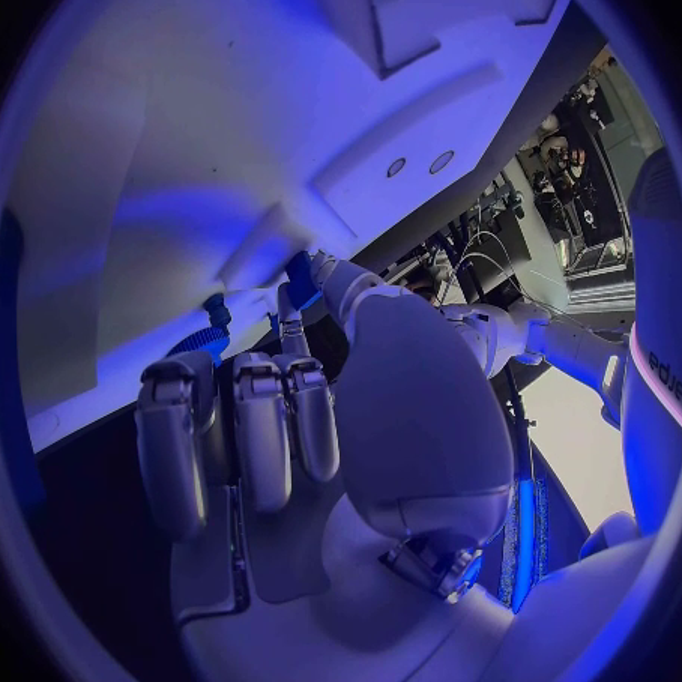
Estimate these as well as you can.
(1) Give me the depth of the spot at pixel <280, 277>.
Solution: Roughly 0.139m
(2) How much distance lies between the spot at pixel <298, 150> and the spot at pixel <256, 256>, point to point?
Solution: Roughly 0.048m
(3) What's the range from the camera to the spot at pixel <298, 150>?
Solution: Roughly 0.063m
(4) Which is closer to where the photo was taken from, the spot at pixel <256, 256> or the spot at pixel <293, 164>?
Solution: The spot at pixel <293, 164>
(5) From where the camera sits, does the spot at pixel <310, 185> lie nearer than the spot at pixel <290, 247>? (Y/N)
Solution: Y
